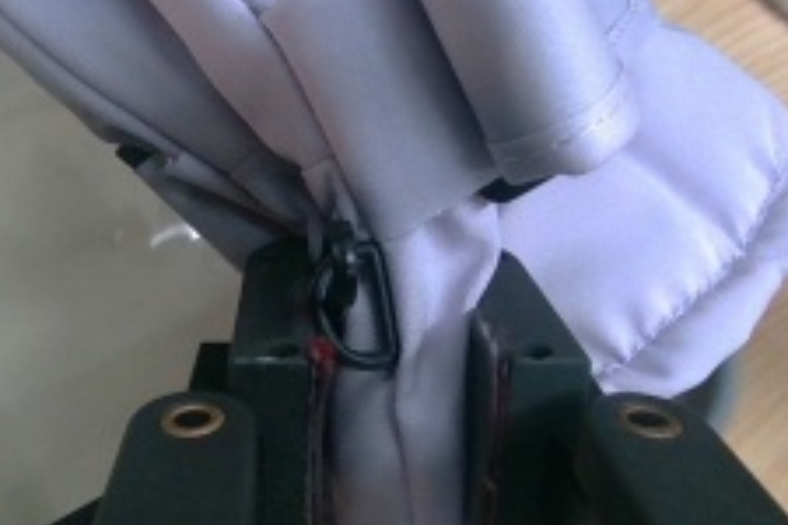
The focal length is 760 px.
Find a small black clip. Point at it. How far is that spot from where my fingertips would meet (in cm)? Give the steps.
Where the fingertips would meet: pixel (373, 320), depth ≈ 11.2 cm
Small black clip: pixel (348, 264), depth ≈ 8.6 cm
Forward = object depth - fingertip depth = 8.6 - 11.2 = -2.6 cm
Right of the fingertips ≈ -0.5 cm
Down from the fingertips ≈ -0.8 cm
Straight-line distance = √(forward² + right² + down²) = √((-2.6)² + (-0.5)² + (-0.8)²) = 2.8 cm
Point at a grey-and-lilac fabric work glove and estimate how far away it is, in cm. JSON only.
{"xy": [351, 33], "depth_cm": 8.0}
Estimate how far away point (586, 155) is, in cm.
7.6
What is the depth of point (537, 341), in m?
0.081
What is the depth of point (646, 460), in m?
0.066
